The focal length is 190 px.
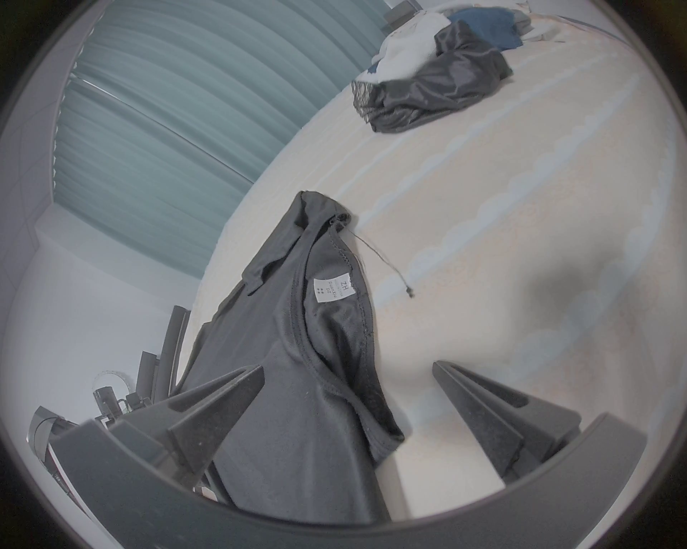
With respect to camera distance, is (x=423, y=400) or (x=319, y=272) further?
(x=319, y=272)

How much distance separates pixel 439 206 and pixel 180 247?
2.51 meters

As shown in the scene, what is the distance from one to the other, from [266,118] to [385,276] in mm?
1547

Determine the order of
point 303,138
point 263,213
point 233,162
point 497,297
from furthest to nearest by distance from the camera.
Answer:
point 233,162, point 303,138, point 263,213, point 497,297

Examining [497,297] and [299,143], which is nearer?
[497,297]

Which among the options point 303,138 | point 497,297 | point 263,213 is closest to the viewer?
point 497,297

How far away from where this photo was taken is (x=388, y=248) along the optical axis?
13.7cm

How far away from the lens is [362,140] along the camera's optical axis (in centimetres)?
24.9

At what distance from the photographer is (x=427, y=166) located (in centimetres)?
14.1

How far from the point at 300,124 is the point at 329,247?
146.3 cm

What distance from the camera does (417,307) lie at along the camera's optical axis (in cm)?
10.5

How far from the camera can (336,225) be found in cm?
16.9

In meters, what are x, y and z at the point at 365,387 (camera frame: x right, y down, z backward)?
(0.014, 0.067, -0.100)

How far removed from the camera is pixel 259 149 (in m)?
1.19

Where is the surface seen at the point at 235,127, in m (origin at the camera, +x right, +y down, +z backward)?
(-0.783, -1.084, -1.009)

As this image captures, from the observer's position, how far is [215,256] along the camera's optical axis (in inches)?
35.82

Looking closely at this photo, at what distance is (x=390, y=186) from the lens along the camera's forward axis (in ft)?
0.53

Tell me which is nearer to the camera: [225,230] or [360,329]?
[360,329]

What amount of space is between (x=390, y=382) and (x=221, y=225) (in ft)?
6.78

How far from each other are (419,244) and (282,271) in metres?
0.17

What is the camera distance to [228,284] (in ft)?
1.39

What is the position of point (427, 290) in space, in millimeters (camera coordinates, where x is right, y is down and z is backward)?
(51, 9, -105)

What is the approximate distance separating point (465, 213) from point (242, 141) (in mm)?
1631
